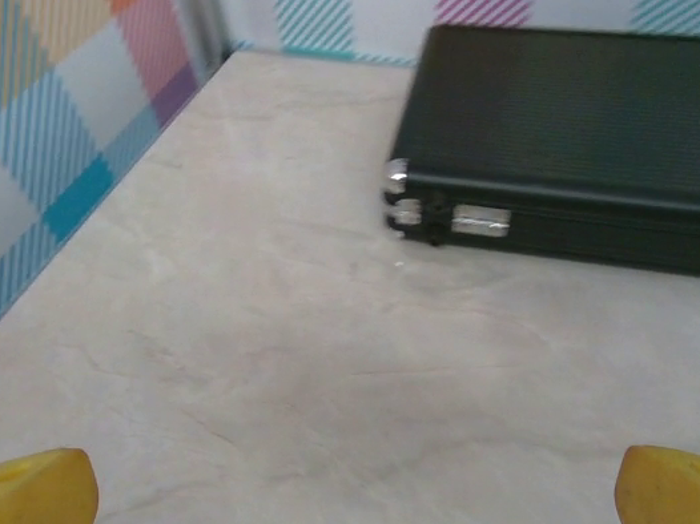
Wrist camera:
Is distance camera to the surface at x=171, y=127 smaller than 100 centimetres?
Yes
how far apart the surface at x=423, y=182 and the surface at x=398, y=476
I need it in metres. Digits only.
0.171
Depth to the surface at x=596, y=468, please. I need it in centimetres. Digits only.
26.3
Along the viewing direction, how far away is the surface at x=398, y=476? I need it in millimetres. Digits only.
268
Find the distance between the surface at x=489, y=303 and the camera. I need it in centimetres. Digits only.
33.5
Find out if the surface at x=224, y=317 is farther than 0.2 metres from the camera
Yes
